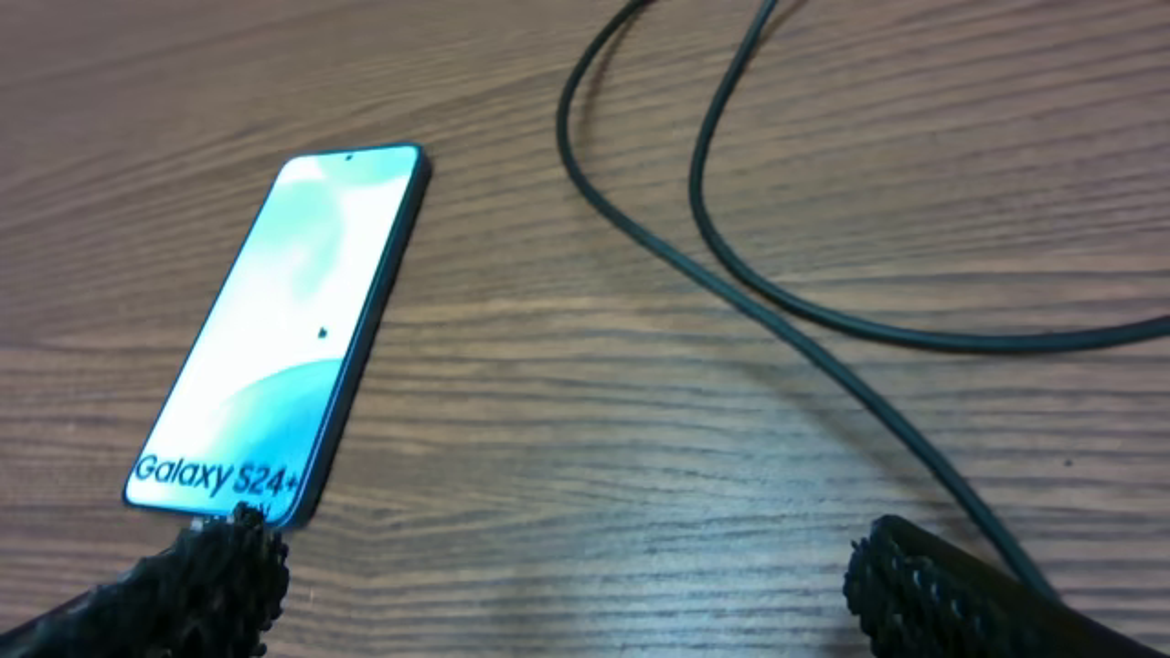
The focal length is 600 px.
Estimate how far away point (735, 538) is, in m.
0.154
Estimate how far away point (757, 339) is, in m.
0.179
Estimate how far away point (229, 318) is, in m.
0.230
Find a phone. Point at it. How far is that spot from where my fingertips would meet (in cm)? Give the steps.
Where the fingertips would meet: pixel (578, 544), depth ≈ 9.5 cm
Phone: pixel (242, 441), depth ≈ 19.8 cm
Ahead = object depth − fingertip depth = 19.8 − 9.5 = 10.3 cm
Right of the fingertips ≈ -11.3 cm
Down from the fingertips ≈ 0.4 cm
Straight-line distance = √(ahead² + right² + down²) = √(10.3² + (-11.3)² + 0.4²) = 15.3 cm
